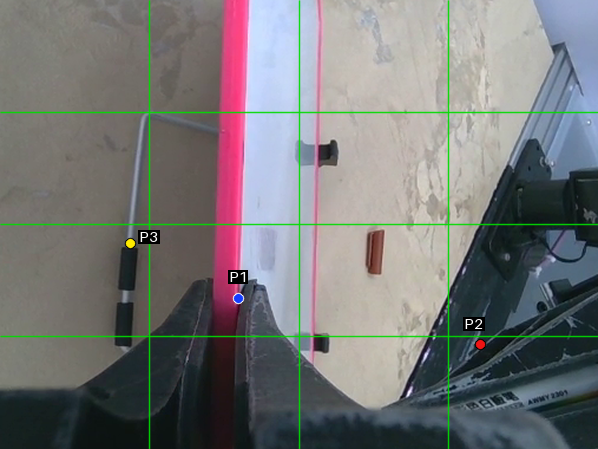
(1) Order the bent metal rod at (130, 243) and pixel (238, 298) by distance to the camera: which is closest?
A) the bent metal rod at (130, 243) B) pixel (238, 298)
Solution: B
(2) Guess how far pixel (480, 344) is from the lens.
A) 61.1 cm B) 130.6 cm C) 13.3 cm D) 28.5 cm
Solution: A
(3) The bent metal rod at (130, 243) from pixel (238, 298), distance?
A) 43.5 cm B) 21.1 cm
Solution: B
